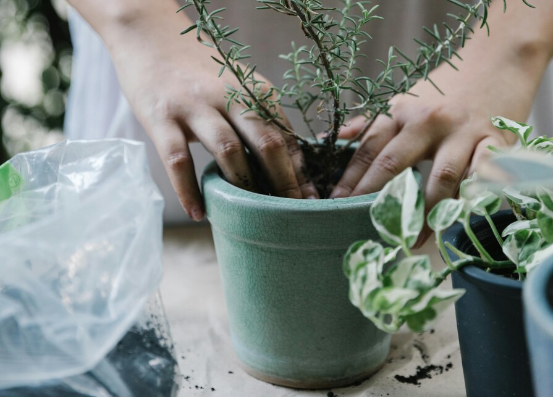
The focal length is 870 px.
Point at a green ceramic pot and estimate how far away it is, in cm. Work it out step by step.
Position in the image: (293, 285)
Opposite edges: (213, 163), (337, 385)
Size in the image = √((337 − 213)² + (385 − 163)²) = 254 px
Real size ≈ 16.5 cm
Depth = focal length × real size / size in the image = 870 × 16.5 / 254 = 56.5 cm
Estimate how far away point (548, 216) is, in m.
0.475
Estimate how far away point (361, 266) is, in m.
0.462
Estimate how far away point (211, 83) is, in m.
0.614
